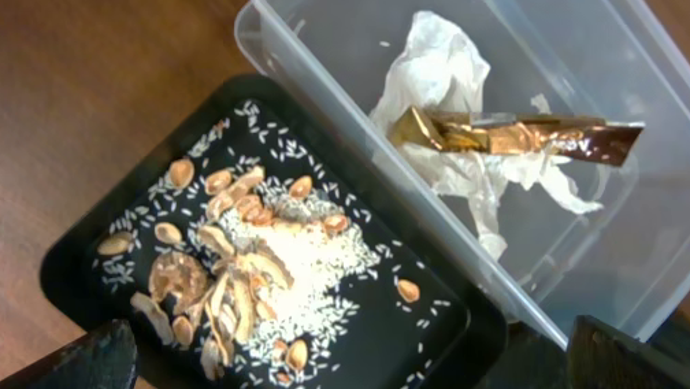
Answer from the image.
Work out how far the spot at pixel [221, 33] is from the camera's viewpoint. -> 0.318 meters.
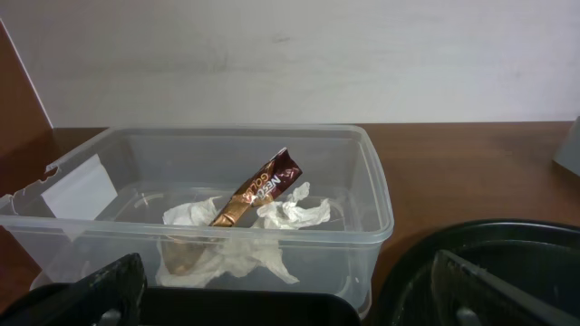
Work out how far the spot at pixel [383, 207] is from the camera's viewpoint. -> 0.227 meters.
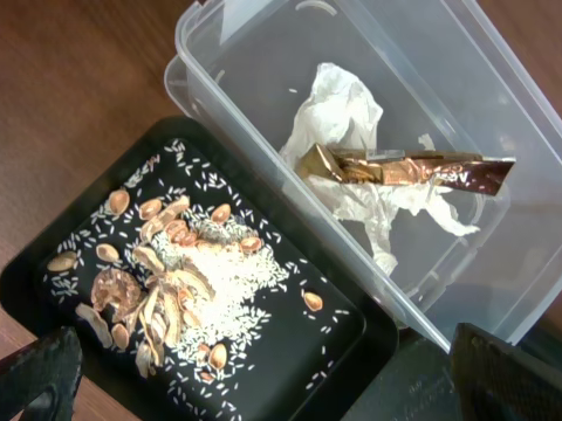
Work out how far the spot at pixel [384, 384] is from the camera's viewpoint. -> 0.368 meters.
